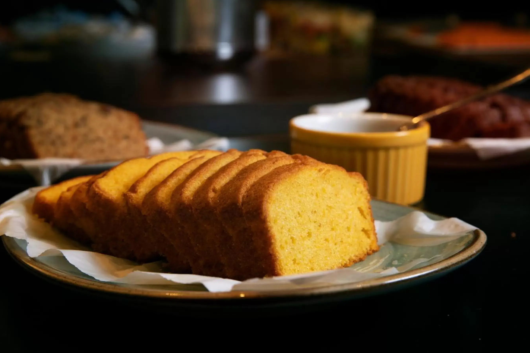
Q1. In the actual world, the pound cake loaf at x=219, y=213 is how far from the yellow ramekin at x=368, y=150?
A1. 18.8 cm

Q2. What's your best estimate of how long the ceramic plate with gold rim at x=358, y=289 is?
A2. 22.5 cm

Q3. If you measured the yellow ramekin with a tape, what would you get along its longest side?
A3. 9.5 cm

Q4. In three-dimensional space, how far apart are the ceramic plate with gold rim at x=358, y=289 and the white parchment paper at x=116, y=269?
A4. 13.5 cm

